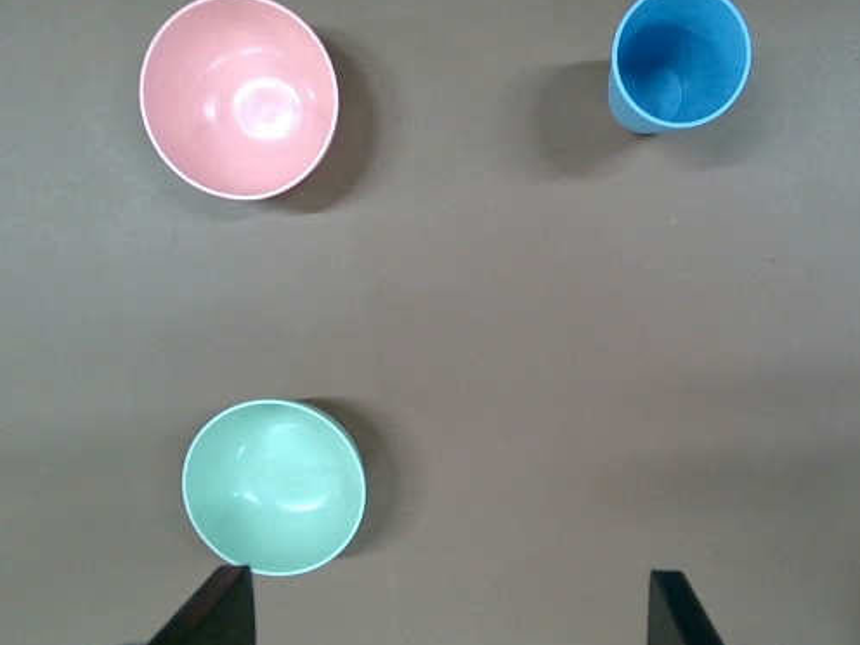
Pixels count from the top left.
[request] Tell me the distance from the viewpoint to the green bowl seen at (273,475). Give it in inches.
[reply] The green bowl seen at (273,475) sits about 21.2 inches away.
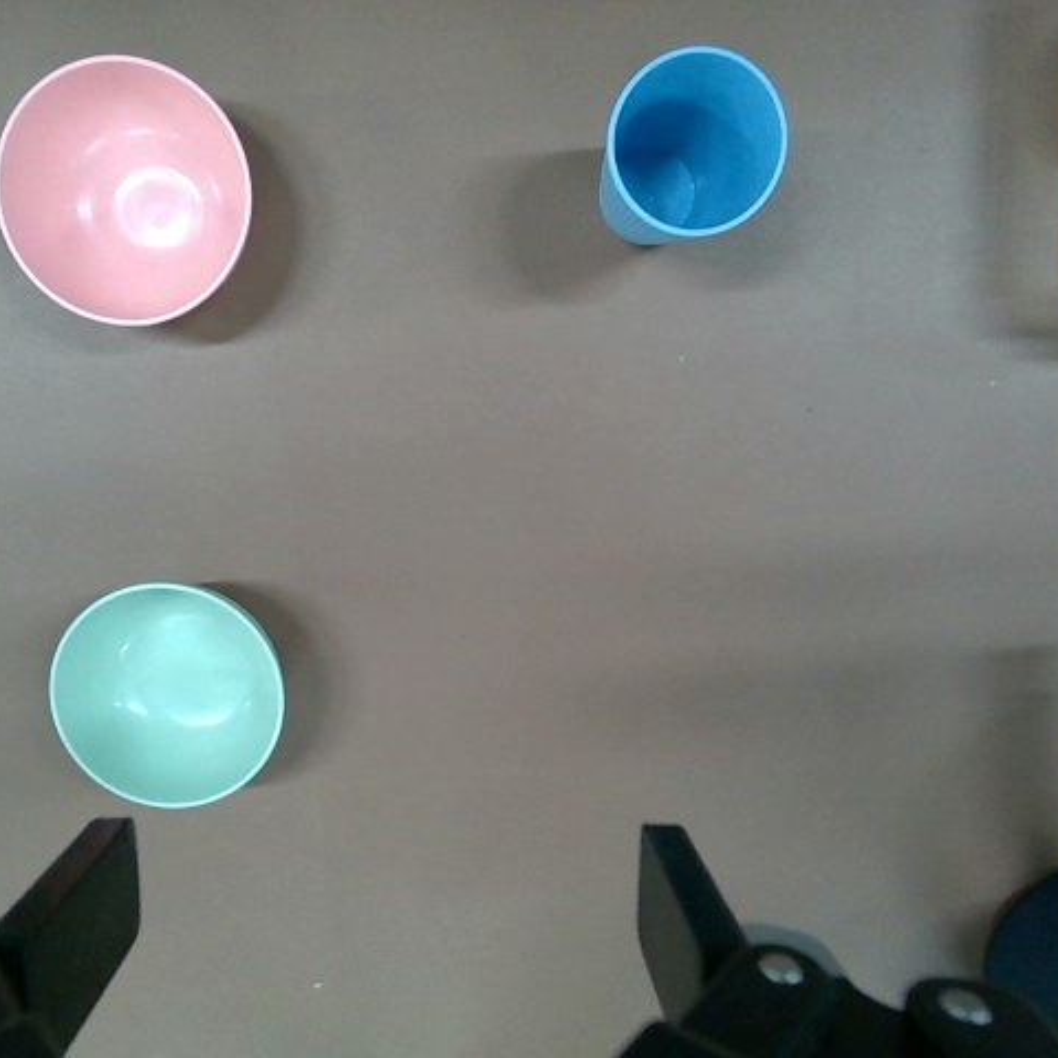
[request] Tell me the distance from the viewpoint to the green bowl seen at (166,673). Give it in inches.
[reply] The green bowl seen at (166,673) sits about 21.1 inches away.
